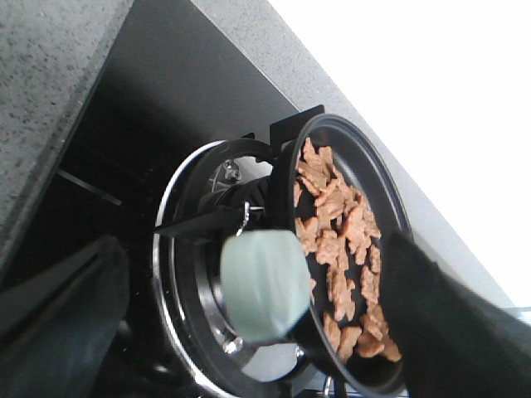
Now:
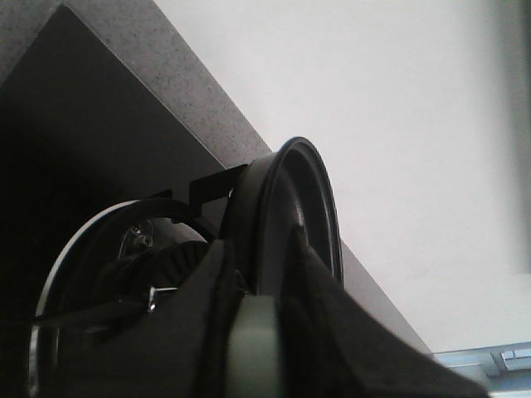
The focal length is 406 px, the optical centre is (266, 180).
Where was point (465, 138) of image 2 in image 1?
out of view
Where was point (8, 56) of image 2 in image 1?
[116, 16]
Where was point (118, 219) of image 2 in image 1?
[212, 154]
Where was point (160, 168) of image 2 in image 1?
[243, 113]
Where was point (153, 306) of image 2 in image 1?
[247, 217]
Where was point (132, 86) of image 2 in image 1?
[215, 38]
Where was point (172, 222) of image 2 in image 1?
[256, 161]
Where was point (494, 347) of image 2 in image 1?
out of view
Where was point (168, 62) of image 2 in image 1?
[246, 13]
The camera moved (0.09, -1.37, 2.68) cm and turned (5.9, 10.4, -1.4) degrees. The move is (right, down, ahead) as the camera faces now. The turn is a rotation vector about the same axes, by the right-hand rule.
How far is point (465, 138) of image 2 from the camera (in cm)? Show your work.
In image 1: out of view, so can't triangulate
Depth ≈ 48.4 cm
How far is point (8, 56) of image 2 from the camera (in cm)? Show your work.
In image 1: (116, 16)
Lens distortion: small
With the camera's turn undone = (116, 16) rotated by (-5.9, -10.4, 1.4) degrees = (37, 46)
Parallax in x = 37 − 8 = 29 px
Pixels from centre = 37 − 266 = -229 px
Depth = (focal length × move right − pixels from centre × move ahead) ÷ parallax = (406 × 0.09 − (-229) × 2.68) ÷ 29 = (36.54 − (-613.72)) ÷ 29 = 650.26 ÷ 29 = 22.4 cm
